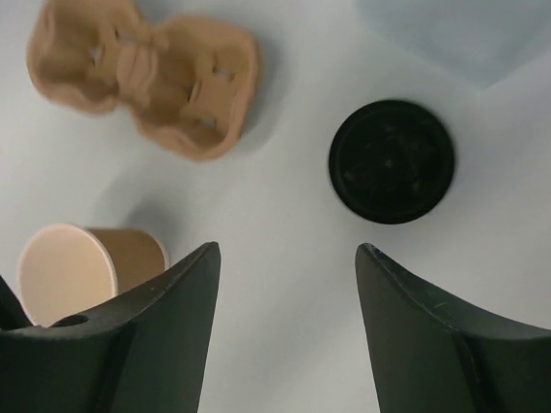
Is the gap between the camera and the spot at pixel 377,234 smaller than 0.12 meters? no
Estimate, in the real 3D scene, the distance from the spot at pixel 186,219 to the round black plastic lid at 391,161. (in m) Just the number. 0.187
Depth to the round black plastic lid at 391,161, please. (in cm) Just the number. 28.3
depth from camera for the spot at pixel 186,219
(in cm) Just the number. 35.1
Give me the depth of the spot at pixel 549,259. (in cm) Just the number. 26.7
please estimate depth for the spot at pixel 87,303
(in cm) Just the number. 27.5
